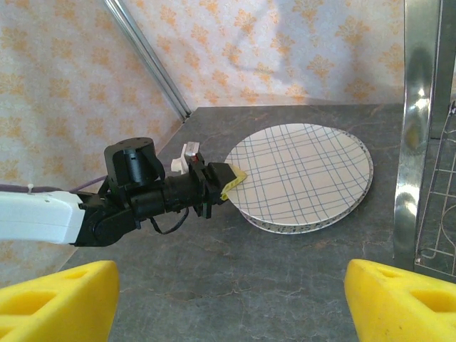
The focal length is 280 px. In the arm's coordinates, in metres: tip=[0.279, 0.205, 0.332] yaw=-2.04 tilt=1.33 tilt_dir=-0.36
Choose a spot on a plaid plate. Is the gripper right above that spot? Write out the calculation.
Plaid plate: pixel (303, 174)
Spot straight below the gripper: below the picture
Error right in the picture ≈ 0.014 m
Error up in the picture ≈ 0.330 m
Picture right, in the arm's axes = (cos(yaw), sin(yaw)) = (cos(-2.04), sin(-2.04)) = (-0.452, -0.892)
Picture up, in the arm's axes = (-sin(yaw), cos(yaw)) = (0.892, -0.452)
Move = error right × picture right + error up × picture up = 0.014 × (-0.452, -0.892) + 0.330 × (0.892, -0.452) = (0.288, -0.162) m
Goal = tip + move = (0.279, 0.205) + (0.288, -0.162) = (0.567, 0.043) m
Length of the move = √(0.288² + (-0.162)²) = 0.330 m
Lined up (within 0.02 m)? 0.330 ≥ 0.02, so no
